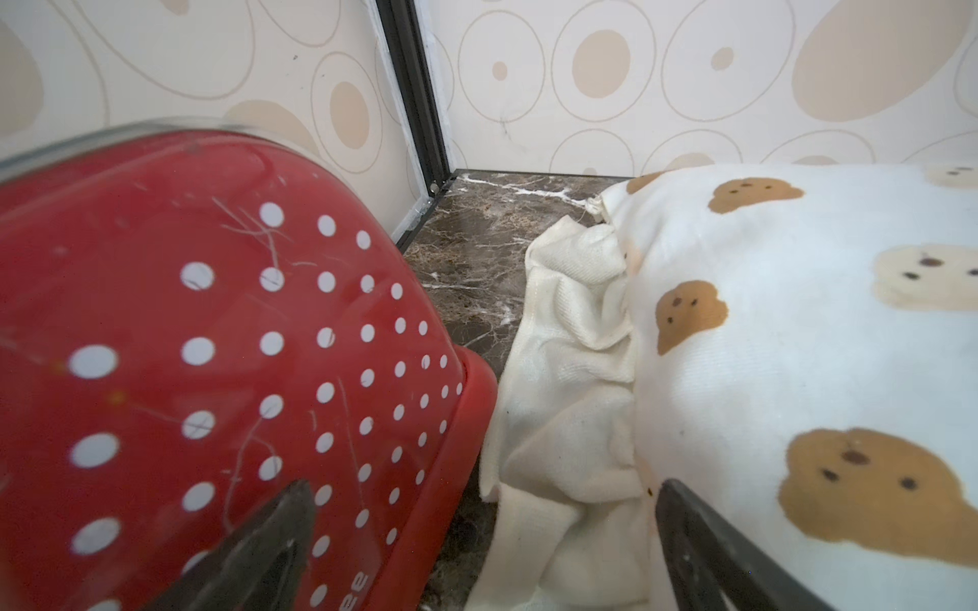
camera image wise should i go up or down to be aiming at the red toaster at column 211, row 369
[1] up [2] down
1
In which lateral direction, left or right, does the red toaster at column 211, row 369 sit relative to the gripper?
[1] left [2] right
1
In the wrist view, how should the gripper be shifted to sit in line with the white pillowcase at column 794, row 343?
[1] left 11.3 centimetres and up 2.0 centimetres [2] right 11.3 centimetres and up 2.0 centimetres
2
What forward distance along the gripper's pointing direction separates the fingertips from the white pillowcase at column 794, row 343?
[1] 4.3 centimetres [2] 1.0 centimetres [3] 1.7 centimetres [4] 2.7 centimetres
1
